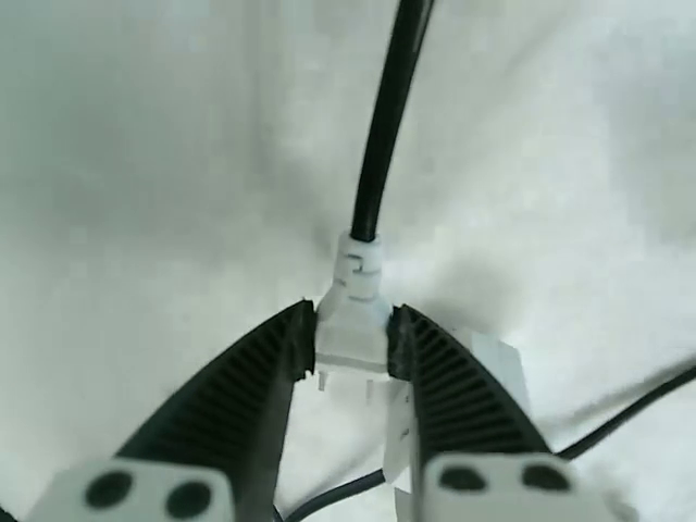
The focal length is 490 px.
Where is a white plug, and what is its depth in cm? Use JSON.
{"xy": [351, 342], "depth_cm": 12.7}
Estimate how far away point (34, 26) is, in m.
0.12
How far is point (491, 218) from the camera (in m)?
0.14
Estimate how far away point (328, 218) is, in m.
0.14
